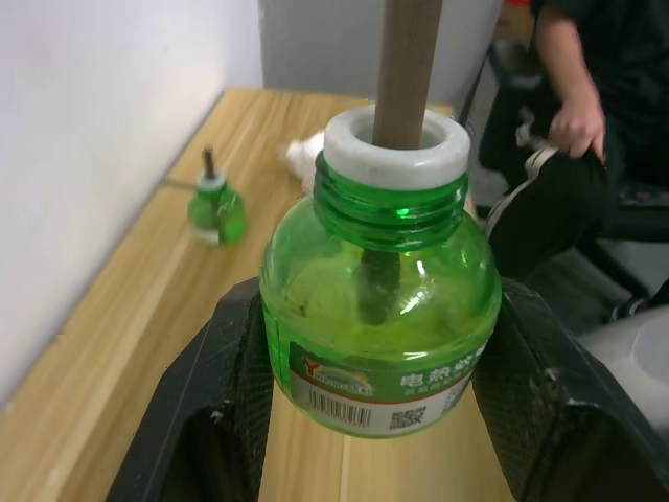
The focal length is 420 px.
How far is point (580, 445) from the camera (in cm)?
5.8
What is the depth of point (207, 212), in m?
0.318
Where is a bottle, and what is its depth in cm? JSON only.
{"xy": [368, 375], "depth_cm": 6.5}
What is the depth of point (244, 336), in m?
0.070
